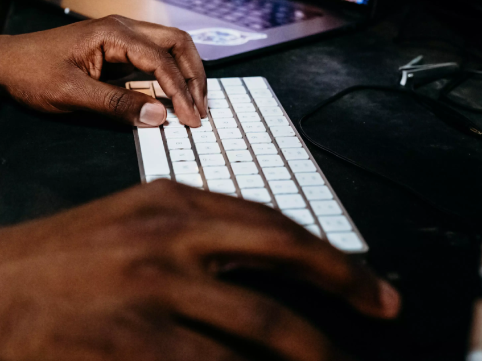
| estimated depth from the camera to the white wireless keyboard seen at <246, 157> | 514 mm |
